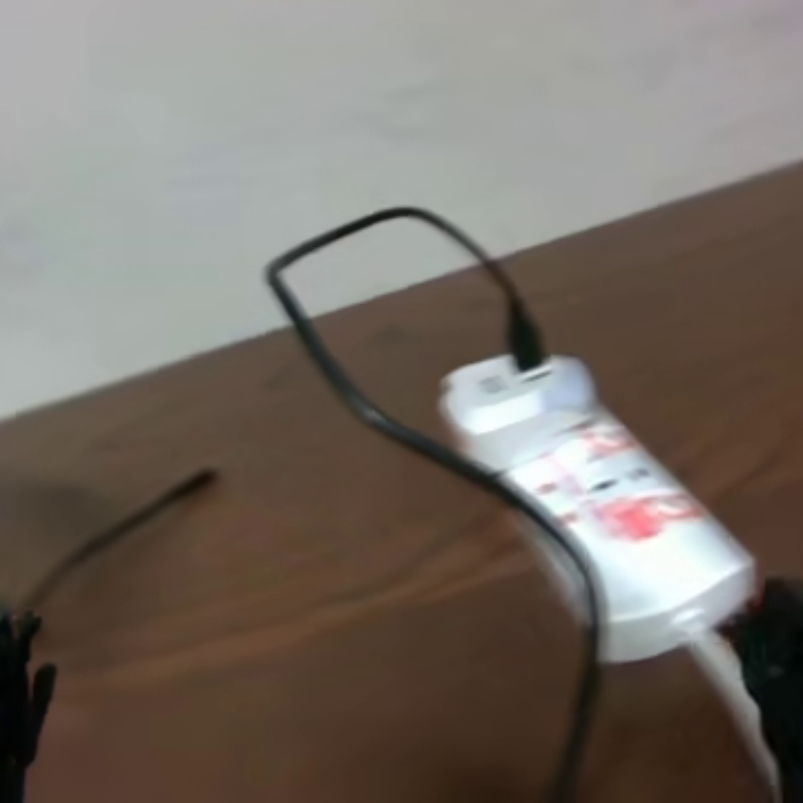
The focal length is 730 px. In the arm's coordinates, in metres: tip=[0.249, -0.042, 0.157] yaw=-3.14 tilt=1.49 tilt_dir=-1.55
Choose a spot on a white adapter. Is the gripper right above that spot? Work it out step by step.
White adapter: at (534, 424)
Going straight down, the gripper lands: below the picture
Offset right in the picture ≈ 0.048 m
Offset up in the picture ≈ 0.226 m
Picture right, in the arm's axes = (cos(yaw), sin(yaw)) = (cos(-3.14), sin(-3.14)) = (-1.000, -0.002)
Picture up, in the arm's axes = (-sin(yaw), cos(yaw)) = (0.002, -1.000)
Move = offset right · picture right + offset up · picture up = 0.048 · (-1.000, -0.002) + 0.226 · (0.002, -1.000) = (-0.048, -0.226) m
Goal = tip + move = (0.249, -0.042) + (-0.048, -0.226) = (0.201, -0.268) m
Length of the move = √((-0.048)² + (-0.226)²) = 0.231 m
Lined up (within 0.02 m)? 0.231 ≥ 0.02, so no
